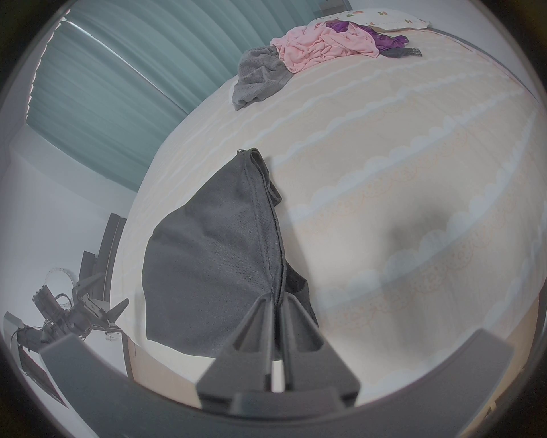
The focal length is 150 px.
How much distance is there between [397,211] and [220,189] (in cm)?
18.2

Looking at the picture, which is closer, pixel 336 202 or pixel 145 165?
pixel 336 202

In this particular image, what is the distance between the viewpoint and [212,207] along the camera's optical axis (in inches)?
6.87

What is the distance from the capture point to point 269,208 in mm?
128

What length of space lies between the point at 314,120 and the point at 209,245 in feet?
0.662

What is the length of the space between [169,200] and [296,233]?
335mm

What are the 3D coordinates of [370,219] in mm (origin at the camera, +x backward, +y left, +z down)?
(-99, -72, 0)

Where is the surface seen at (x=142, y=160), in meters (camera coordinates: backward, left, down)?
(-1.493, 1.760, -0.792)

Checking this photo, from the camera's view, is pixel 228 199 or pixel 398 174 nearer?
pixel 398 174

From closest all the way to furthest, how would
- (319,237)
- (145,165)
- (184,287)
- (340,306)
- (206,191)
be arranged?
(340,306) → (319,237) → (184,287) → (206,191) → (145,165)

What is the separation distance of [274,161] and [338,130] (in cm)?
8.4

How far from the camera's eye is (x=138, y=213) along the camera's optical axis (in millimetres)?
509

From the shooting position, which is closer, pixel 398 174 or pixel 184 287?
pixel 398 174

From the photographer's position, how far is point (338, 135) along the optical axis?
14.0 centimetres

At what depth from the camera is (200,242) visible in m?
0.162

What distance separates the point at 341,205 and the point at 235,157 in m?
0.137

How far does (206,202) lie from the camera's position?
0.596ft

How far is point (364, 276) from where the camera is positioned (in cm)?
8.8

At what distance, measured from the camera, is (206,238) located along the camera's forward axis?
0.524 feet

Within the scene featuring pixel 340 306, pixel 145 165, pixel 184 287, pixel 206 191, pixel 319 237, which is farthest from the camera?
pixel 145 165

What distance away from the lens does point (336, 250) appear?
0.342 feet

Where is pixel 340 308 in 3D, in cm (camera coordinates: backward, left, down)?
(-8.8, -4.6, 6.2)

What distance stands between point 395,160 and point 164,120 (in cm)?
193.4
